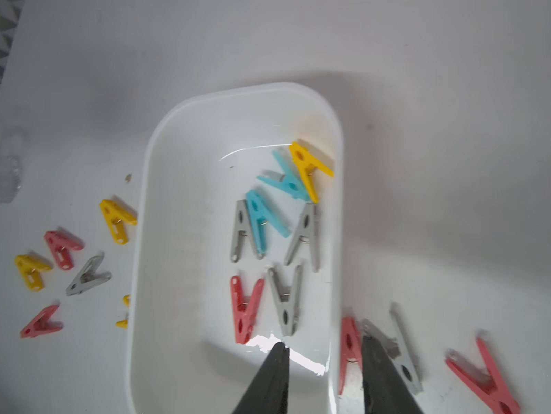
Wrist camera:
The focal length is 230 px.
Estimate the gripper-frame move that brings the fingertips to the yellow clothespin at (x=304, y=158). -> 0.1 centimeters to the left, then 3.6 centimeters up, then 13.7 centimeters forward
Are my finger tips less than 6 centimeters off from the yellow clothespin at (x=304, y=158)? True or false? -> false
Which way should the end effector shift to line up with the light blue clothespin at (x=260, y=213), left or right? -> left
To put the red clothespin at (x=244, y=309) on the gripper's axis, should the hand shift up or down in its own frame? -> down
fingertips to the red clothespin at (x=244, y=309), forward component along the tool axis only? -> 8.7 centimeters
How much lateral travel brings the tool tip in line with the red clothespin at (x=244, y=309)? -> 5.5 centimeters to the left
